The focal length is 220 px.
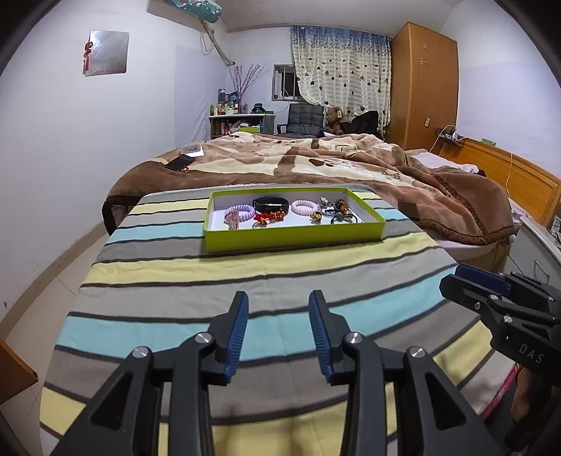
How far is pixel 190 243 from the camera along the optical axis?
30.0cm

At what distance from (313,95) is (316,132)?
0.530 metres

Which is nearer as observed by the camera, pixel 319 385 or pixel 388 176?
pixel 319 385

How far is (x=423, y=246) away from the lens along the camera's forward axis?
0.312 metres

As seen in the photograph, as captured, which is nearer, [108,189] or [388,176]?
[388,176]

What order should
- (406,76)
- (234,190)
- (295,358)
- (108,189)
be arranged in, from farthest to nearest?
(406,76) > (108,189) > (234,190) > (295,358)

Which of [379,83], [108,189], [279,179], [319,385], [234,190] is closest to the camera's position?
[319,385]

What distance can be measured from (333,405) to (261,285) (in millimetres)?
149

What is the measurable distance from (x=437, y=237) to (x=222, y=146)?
1140 mm

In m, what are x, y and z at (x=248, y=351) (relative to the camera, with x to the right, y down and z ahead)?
(-0.025, 0.095, 0.168)

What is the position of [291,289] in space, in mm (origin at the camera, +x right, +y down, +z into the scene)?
(16, 53, 235)

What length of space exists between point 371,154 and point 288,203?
3.508 feet

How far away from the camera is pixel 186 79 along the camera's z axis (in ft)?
5.341

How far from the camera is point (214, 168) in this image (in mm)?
842

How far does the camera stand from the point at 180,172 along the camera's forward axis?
2.577ft

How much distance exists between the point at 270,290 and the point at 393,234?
9.82 inches

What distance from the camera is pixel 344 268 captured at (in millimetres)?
266

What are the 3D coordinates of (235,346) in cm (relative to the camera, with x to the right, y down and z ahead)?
(-1.7, 4.4, 8.1)

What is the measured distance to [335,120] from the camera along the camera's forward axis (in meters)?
2.215

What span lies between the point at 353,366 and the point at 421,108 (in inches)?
88.87

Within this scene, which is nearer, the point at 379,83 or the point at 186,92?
the point at 186,92

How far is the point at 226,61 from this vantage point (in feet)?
6.978

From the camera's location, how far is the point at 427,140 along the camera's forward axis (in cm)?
151.4
